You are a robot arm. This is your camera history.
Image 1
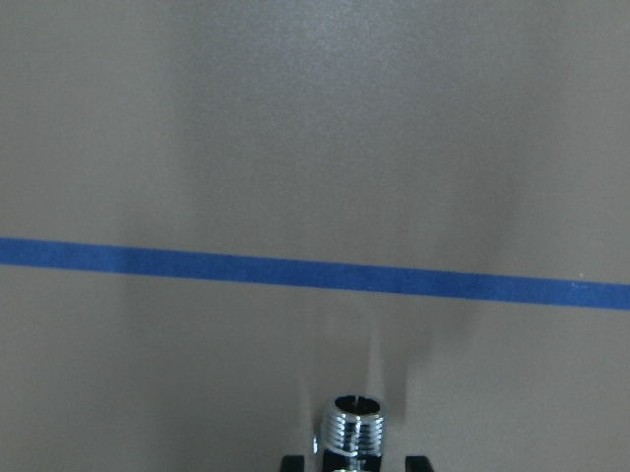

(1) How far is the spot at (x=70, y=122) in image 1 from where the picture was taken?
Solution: 16.0 centimeters
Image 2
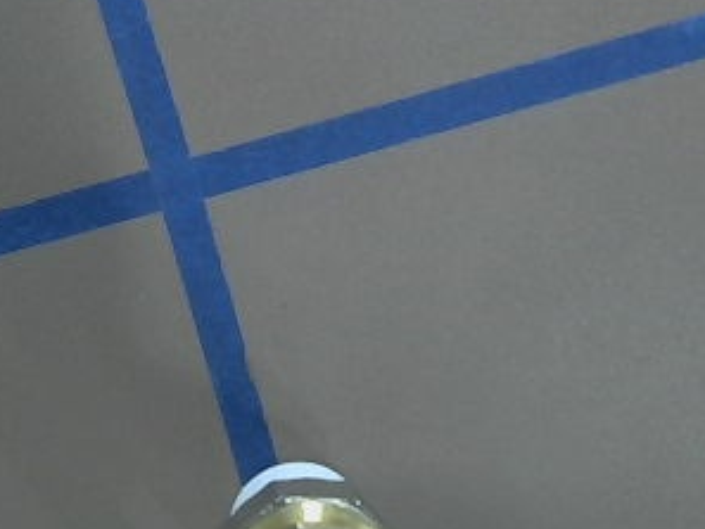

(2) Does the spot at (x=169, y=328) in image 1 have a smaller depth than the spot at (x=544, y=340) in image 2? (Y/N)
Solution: Y
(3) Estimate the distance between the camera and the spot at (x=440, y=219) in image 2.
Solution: 25.7 centimeters
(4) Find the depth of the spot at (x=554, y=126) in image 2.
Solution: 25.8 centimeters
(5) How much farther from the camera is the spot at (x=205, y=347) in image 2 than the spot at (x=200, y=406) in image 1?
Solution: 8.2 centimeters
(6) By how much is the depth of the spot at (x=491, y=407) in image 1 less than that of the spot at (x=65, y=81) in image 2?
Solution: 6.5 centimeters
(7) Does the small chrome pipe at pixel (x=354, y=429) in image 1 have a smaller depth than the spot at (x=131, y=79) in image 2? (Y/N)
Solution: Y
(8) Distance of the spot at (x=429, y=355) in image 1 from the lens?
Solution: 17.5 centimeters
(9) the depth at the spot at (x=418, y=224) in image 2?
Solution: 25.7 centimeters
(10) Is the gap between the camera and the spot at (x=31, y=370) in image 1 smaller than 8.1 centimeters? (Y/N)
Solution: N
